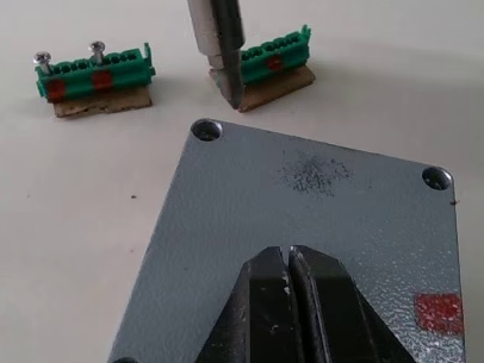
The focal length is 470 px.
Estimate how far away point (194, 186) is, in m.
0.118
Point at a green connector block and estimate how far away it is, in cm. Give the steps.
Position in the image: (75, 79)
Edges: (39, 87), (152, 63)
Size in the image = √((152 - 39)² + (87 - 63)²) = 116 px
Real size ≈ 4.8 cm
Distance from the camera = focal length · real size / size in the image = 470 · 4.8 / 116 = 19.4 cm
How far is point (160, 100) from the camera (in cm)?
21.0
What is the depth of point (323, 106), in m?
0.216
